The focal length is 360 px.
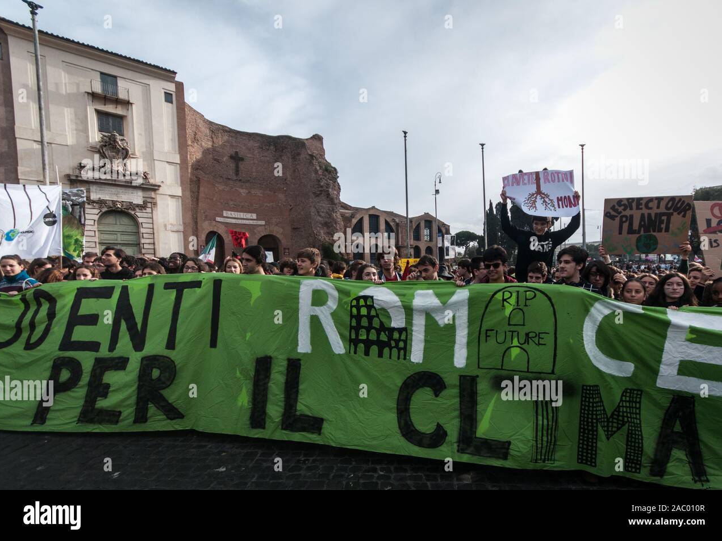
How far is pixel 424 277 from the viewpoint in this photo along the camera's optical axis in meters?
4.77

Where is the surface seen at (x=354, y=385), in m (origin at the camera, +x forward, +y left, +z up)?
(3.18, 0.06, -1.02)

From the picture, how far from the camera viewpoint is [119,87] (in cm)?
2056

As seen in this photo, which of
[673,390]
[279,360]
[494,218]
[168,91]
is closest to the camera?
[673,390]

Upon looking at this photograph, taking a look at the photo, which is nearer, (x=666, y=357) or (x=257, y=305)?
(x=666, y=357)

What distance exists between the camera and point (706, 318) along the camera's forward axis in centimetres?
264

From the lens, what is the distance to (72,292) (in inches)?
153

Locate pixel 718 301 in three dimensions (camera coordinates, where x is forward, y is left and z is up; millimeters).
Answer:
(3136, -3179, -278)

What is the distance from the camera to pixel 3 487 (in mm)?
2751

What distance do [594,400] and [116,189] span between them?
23.7 meters

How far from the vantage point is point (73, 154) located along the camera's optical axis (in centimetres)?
1882

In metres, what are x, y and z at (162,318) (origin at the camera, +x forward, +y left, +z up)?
(3.64, 2.02, -0.49)

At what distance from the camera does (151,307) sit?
12.1 feet

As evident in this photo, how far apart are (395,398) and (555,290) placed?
1603mm

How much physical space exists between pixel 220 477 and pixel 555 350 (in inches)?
110

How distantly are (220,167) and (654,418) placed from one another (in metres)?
30.3

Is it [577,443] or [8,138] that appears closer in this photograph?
[577,443]

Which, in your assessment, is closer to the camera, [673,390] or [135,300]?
[673,390]

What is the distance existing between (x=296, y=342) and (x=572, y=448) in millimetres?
2400

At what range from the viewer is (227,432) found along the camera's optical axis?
10.9ft

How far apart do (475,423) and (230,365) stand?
7.46ft

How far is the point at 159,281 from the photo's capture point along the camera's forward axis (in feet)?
12.5

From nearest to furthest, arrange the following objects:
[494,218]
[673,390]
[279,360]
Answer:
[673,390] < [279,360] < [494,218]
